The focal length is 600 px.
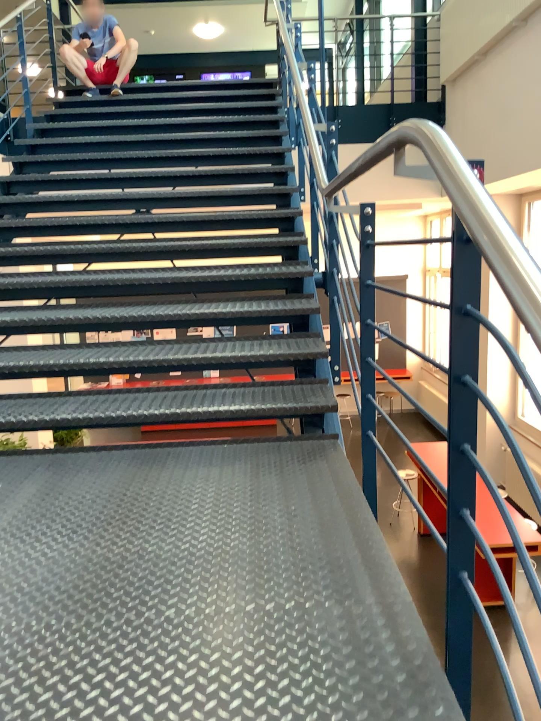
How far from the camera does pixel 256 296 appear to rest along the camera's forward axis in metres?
3.23

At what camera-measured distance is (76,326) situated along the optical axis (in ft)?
9.77

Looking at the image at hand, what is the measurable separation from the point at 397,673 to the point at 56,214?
3584 millimetres

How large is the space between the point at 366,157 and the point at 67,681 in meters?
1.19

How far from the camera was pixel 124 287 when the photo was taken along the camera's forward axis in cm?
322

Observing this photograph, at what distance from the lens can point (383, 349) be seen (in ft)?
6.70

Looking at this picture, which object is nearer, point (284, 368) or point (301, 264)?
point (284, 368)

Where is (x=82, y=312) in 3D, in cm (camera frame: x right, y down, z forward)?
(-96, -20, 307)

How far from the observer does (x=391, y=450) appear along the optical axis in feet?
5.80

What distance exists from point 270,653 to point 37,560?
2.42 ft

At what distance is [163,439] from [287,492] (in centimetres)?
73

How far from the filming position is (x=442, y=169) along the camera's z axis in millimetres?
844

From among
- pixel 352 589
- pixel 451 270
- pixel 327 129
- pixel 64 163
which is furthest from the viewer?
pixel 64 163

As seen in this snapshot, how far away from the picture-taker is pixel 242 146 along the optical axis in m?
4.60

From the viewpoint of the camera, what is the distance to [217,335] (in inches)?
117

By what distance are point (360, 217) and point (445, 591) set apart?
4.04ft

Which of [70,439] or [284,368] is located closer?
[70,439]

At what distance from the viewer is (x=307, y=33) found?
3.40 metres

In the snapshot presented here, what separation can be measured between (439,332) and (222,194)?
3159 millimetres

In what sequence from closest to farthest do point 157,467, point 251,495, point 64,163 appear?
point 251,495 < point 157,467 < point 64,163

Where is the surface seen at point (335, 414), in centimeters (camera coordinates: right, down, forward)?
(27, 25, 247)

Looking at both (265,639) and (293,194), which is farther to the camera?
(293,194)

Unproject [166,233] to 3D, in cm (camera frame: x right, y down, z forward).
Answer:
(-64, -74, 376)
